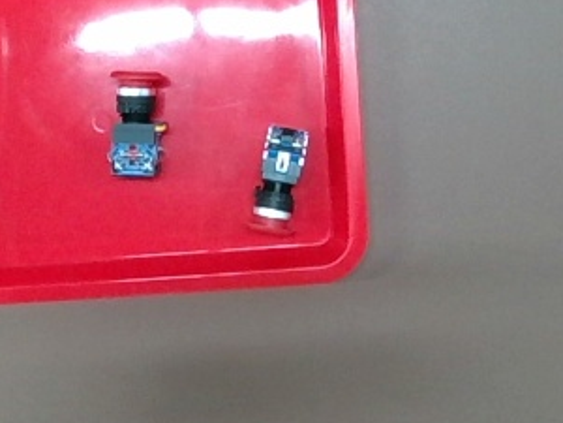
### distance camera point x=124, y=31
[cm] A rough figure will do. Don't use digits.
fifty-five centimetres

### Give me the range from the camera to point x=60, y=224. [cm] A rough figure will do. Don't use digits.
fifty-seven centimetres

### how about point x=139, y=177, is it farther than 100 centimetres from the camera
no

### Can you tell how far point x=190, y=140 is from the camera? [cm] A rough figure will do. Don't use digits.
fifty-six centimetres

